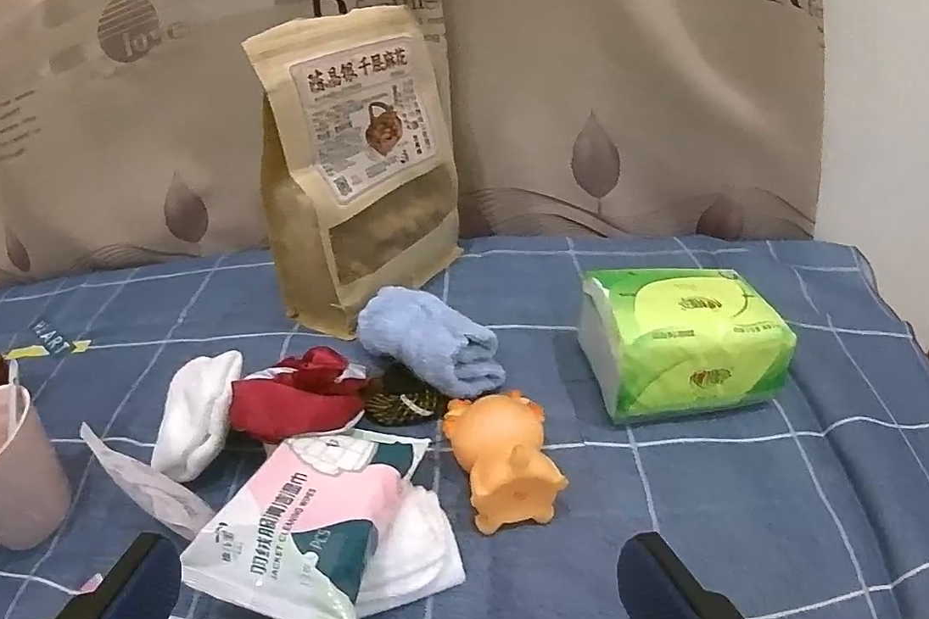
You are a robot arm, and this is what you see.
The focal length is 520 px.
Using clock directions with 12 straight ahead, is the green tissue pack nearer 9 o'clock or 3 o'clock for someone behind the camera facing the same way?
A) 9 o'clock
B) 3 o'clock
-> B
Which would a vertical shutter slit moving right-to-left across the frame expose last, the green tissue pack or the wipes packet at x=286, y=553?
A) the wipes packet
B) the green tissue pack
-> A
